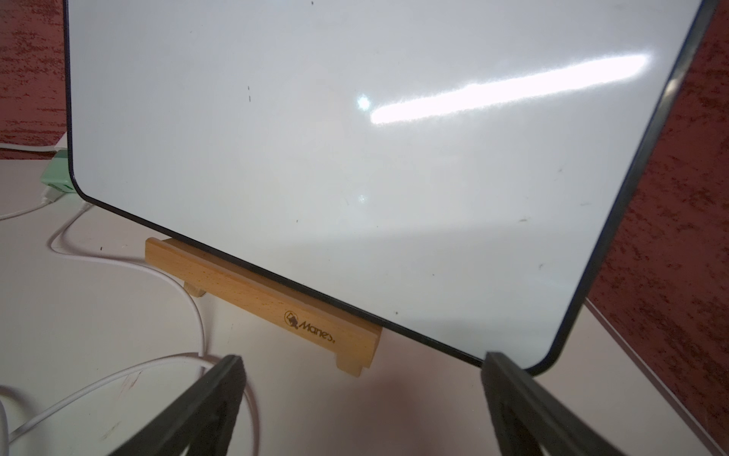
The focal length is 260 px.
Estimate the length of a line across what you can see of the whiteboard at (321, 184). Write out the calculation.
Actual size ≈ 42.2 cm
Endpoints: (75, 184), (633, 184)
Size in the image = 633 - 75 = 558 px
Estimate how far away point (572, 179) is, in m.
0.128
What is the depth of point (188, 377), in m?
0.187
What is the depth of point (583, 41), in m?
0.118
